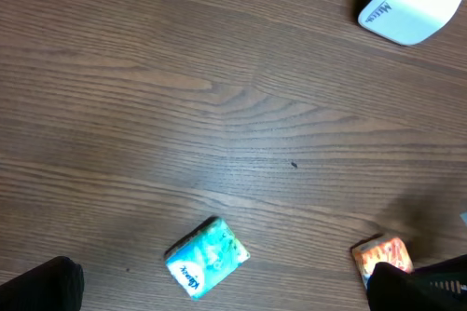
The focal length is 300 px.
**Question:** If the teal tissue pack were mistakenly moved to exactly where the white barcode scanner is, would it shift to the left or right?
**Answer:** Right.

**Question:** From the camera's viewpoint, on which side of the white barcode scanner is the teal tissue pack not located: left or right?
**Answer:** Right.

